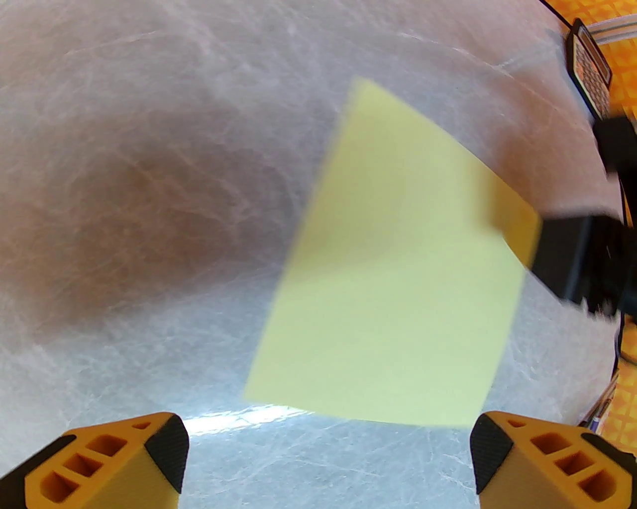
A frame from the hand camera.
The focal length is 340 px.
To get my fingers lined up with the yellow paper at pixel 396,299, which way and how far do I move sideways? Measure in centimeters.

5.6 cm to the right.

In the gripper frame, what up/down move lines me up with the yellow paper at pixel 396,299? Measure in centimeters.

2.4 cm down.

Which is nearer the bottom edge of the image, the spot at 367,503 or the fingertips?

The spot at 367,503.

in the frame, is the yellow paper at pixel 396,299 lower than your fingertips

No.

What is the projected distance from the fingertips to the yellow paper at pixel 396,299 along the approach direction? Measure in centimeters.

10.2 cm.

